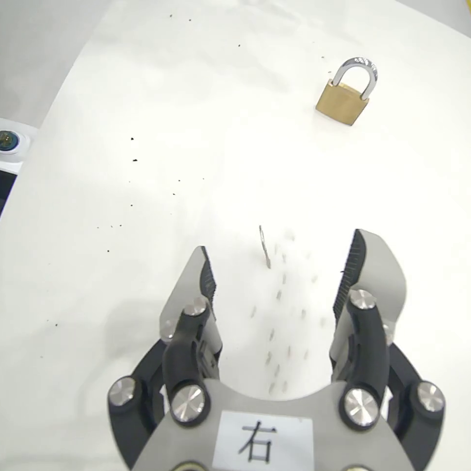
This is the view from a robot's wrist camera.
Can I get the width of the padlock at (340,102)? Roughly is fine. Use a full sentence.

In reality, the padlock at (340,102) is 39 mm wide.

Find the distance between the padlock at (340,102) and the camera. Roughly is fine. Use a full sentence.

The distance between the lens and the padlock at (340,102) is 232 mm.

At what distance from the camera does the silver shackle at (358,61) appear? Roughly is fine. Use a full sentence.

The distance between the camera and the silver shackle at (358,61) comes out to 196 mm.

